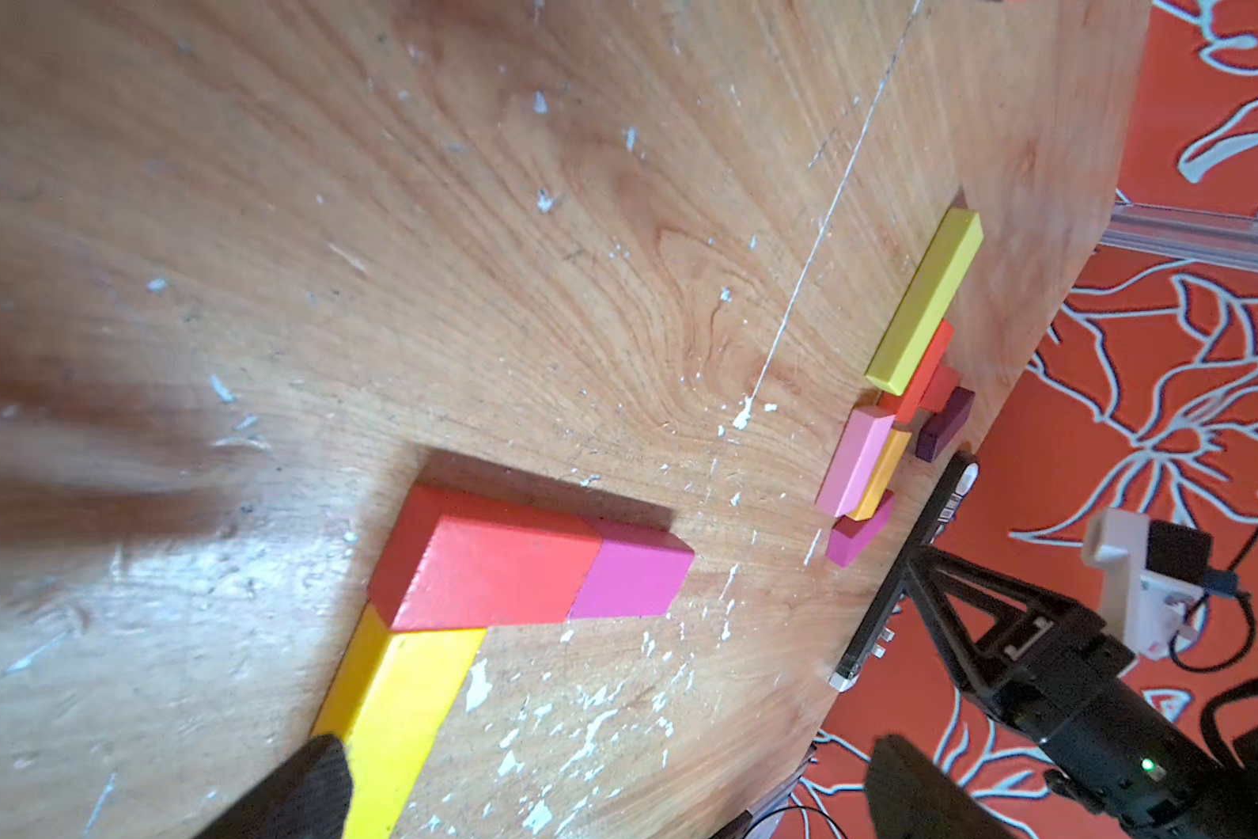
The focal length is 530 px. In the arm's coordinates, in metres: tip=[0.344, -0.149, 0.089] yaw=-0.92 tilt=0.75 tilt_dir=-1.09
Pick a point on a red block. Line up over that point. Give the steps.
Red block: at (482, 562)
Where the gripper would land: (449, 583)
Offset right in the picture ≈ 0.010 m
Offset up in the picture ≈ 0.001 m
Picture right, in the arm's axes = (cos(yaw), sin(yaw)) = (cos(-0.92), sin(-0.92)) = (0.606, -0.796)
Picture up, in the arm's axes = (-sin(yaw), cos(yaw)) = (0.796, 0.606)
Move = offset right × picture right + offset up × picture up = 0.010 × (0.606, -0.796) + 0.001 × (0.796, 0.606) = (0.007, -0.007) m
New position = tip + move = (0.344, -0.149) + (0.007, -0.007) = (0.351, -0.156) m
Length of the move = √(0.007² + (-0.007)²) = 0.010 m
Lined up already (within 0.02 m)? 0.010 < 0.02, so yes
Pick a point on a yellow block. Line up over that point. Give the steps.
Yellow block: at (956, 239)
Where the gripper would land: (449, 583)
Offset right in the picture ≈ 0.289 m
Offset up in the picture ≈ 0.031 m
Picture right, in the arm's axes = (cos(yaw), sin(yaw)) = (cos(-0.92), sin(-0.92)) = (0.606, -0.796)
Picture up, in the arm's axes = (-sin(yaw), cos(yaw)) = (0.796, 0.606)
Move = offset right × picture right + offset up × picture up = 0.289 × (0.606, -0.796) + 0.031 × (0.796, 0.606) = (0.200, -0.211) m
New position = tip + move = (0.344, -0.149) + (0.200, -0.211) = (0.544, -0.360) m
Length of the move = √(0.200² + (-0.211)²) = 0.291 m
Lined up already (within 0.02 m)? 0.291 ≥ 0.02, so no
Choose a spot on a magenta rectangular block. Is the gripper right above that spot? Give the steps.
Magenta rectangular block: at (867, 430)
Where the gripper would land: (449, 583)
Offset right in the picture ≈ 0.244 m
Offset up in the picture ≈ -0.056 m (measured in the arm's xy plane; from this camera angle, the point appears above the landing spot)
Picture right, in the arm's axes = (cos(yaw), sin(yaw)) = (cos(-0.92), sin(-0.92)) = (0.606, -0.796)
Picture up, in the arm's axes = (-sin(yaw), cos(yaw)) = (0.796, 0.606)
Move = offset right × picture right + offset up × picture up = 0.244 × (0.606, -0.796) + (-0.056) × (0.796, 0.606) = (0.103, -0.228) m
New position = tip + move = (0.344, -0.149) + (0.103, -0.228) = (0.447, -0.377) m
Length of the move = √(0.103² + (-0.228)²) = 0.250 m
Lined up (within 0.02 m)? 0.250 ≥ 0.02, so no
